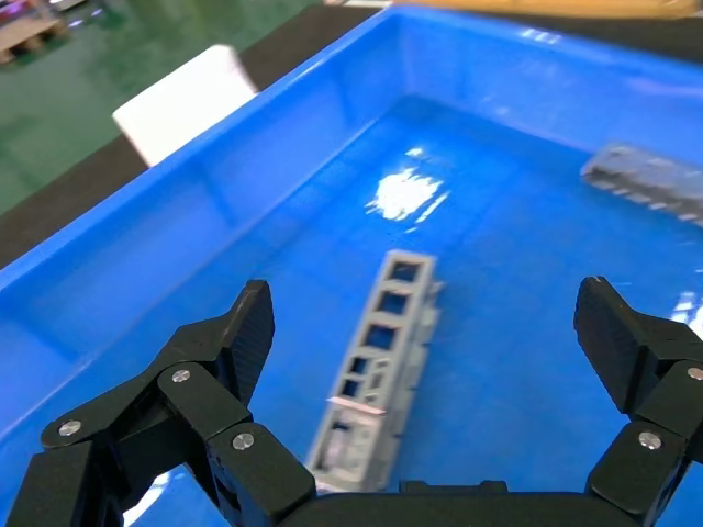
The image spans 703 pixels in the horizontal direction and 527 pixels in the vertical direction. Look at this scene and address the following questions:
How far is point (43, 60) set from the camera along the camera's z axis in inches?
133.92

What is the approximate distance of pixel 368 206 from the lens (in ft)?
1.130

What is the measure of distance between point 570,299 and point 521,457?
0.320 ft

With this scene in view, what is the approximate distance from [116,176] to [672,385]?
1.658 ft

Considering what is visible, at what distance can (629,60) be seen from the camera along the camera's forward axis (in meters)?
0.279

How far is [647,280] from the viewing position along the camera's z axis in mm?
264

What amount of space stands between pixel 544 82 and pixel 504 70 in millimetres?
32

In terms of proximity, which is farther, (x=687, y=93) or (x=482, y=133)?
(x=482, y=133)

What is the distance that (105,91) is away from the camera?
3.079 metres

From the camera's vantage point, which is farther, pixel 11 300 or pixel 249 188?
pixel 249 188

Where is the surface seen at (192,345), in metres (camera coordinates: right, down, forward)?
(-0.039, 0.020, 0.122)

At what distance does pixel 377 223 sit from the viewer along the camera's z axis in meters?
0.333

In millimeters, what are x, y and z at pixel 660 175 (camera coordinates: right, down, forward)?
(198, -57, 288)

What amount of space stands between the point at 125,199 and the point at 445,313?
0.637 feet

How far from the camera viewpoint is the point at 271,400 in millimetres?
266

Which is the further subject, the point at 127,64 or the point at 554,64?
the point at 127,64

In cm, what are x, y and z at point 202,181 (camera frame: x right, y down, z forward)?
(-9.3, -5.1, 31.1)

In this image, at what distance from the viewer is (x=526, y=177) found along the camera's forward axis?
1.091 feet

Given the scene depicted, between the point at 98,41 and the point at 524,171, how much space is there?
12.961 ft

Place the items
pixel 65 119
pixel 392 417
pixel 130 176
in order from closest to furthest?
pixel 392 417 → pixel 130 176 → pixel 65 119

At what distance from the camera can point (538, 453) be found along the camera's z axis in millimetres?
222

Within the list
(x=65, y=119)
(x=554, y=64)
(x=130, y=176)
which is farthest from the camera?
(x=65, y=119)

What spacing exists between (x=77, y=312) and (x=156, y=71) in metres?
3.291
